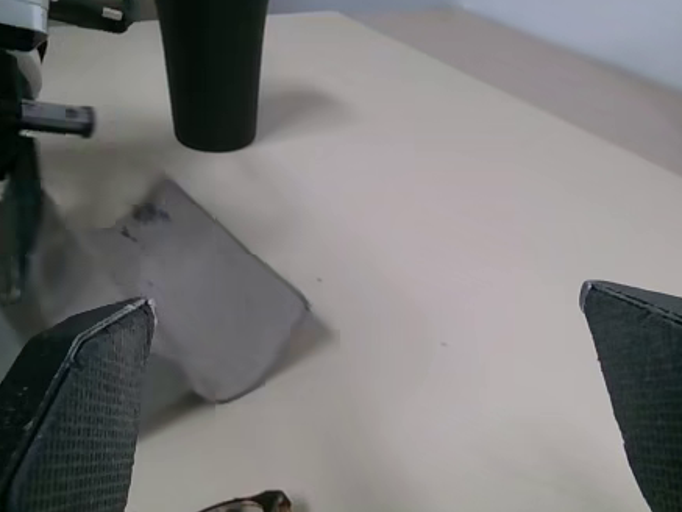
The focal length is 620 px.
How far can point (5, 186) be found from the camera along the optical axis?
0.912ft

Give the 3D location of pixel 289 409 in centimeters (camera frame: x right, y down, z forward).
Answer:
(-2.1, 6.3, 25.0)

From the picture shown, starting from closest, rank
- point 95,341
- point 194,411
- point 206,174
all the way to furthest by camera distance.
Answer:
point 95,341
point 194,411
point 206,174

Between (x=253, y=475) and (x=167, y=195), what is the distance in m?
0.218

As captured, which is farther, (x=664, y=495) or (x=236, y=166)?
(x=236, y=166)

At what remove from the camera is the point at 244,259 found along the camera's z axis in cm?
33.4

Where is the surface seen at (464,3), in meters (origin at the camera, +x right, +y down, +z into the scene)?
(0.166, -0.341, 0.855)

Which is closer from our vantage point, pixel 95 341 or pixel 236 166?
pixel 95 341

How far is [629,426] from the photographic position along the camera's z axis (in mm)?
89

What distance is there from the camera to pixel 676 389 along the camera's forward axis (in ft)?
0.255

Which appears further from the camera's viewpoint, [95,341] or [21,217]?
[21,217]

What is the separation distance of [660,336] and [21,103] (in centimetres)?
27.6

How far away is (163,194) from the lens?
38.7 centimetres

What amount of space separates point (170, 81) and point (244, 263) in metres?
0.165

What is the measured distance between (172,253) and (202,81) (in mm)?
137

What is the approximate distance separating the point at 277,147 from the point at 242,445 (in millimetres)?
279

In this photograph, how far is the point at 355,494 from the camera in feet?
0.721

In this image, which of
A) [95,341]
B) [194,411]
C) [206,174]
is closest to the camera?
[95,341]

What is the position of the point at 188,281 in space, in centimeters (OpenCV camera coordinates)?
(-7.9, 1.3, 31.3)

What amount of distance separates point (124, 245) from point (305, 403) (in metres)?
0.148

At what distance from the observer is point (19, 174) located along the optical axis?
11.03 inches

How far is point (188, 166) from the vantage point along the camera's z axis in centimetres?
42.6

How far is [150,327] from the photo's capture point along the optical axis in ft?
0.331
